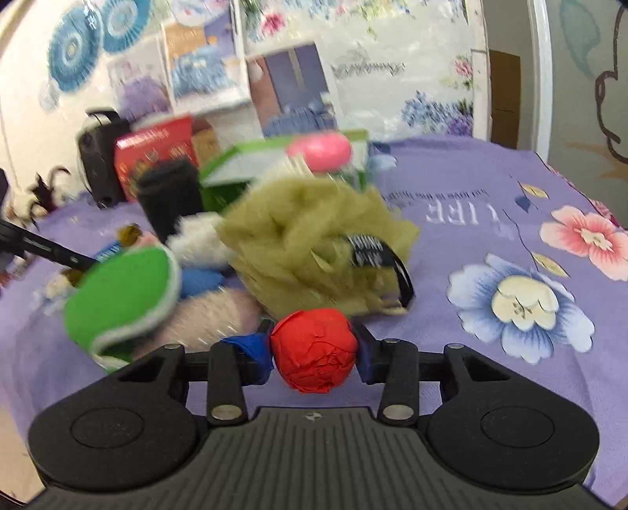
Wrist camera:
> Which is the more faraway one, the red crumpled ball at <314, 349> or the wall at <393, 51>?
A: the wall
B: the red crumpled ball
A
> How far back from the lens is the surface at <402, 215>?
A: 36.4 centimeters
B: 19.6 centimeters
A
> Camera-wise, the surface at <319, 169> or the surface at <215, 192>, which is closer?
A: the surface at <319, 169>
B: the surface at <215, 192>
A
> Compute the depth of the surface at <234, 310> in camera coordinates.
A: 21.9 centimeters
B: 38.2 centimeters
A
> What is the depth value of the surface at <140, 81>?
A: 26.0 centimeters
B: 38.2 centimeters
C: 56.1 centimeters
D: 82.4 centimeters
C
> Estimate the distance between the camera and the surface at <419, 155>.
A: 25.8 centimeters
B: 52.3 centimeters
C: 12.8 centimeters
B
